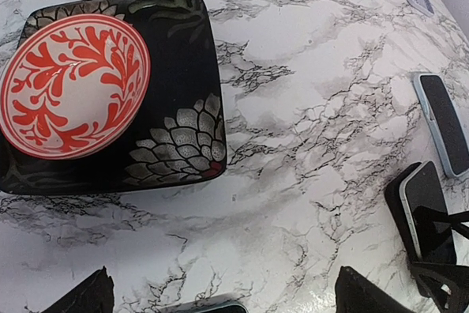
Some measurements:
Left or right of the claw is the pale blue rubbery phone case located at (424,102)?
Right.
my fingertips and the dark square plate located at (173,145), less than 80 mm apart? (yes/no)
No.
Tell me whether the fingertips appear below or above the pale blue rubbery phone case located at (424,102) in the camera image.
Below.
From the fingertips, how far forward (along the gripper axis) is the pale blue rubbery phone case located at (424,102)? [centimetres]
22.1 cm.
